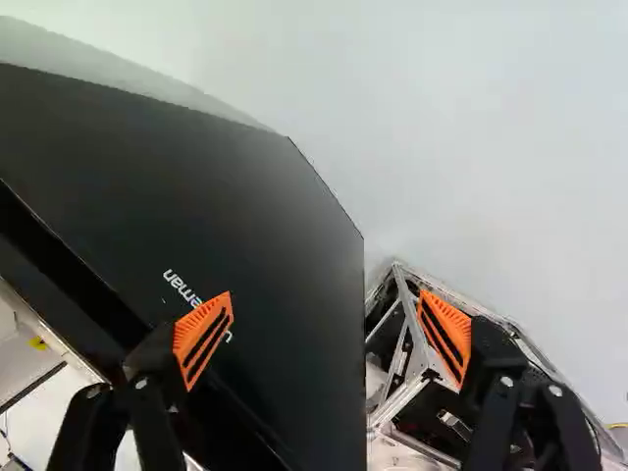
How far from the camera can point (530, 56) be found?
65.7cm

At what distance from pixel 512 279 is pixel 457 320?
94.9 cm

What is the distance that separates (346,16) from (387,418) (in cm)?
104.9

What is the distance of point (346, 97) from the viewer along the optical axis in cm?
76.2

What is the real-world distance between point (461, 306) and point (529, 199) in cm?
42.7

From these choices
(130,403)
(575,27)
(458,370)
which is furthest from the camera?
(575,27)

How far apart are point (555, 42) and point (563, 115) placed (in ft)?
0.671

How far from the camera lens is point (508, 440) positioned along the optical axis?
0.082 metres

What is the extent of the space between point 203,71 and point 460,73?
84.1 centimetres

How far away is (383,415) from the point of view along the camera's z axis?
0.441 m

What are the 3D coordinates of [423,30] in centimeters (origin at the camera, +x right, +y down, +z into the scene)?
(29.5, -63.3, 67.7)

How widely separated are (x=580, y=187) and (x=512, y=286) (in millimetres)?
382

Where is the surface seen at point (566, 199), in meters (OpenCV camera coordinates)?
(0.800, -0.151, 0.753)

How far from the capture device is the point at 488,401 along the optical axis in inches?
3.73

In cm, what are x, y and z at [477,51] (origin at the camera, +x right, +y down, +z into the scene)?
(45.2, -57.0, 67.3)

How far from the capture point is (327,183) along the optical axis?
33.61 inches

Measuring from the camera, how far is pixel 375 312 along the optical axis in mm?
913

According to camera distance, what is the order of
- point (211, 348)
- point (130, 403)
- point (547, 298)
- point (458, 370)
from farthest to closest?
1. point (547, 298)
2. point (211, 348)
3. point (458, 370)
4. point (130, 403)

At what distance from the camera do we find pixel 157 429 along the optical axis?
86 millimetres

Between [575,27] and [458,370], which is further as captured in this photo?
[575,27]

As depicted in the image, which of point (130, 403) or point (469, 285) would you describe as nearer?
point (130, 403)

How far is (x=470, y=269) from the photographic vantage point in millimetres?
867

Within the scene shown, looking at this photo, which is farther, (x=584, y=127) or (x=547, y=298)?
(x=547, y=298)
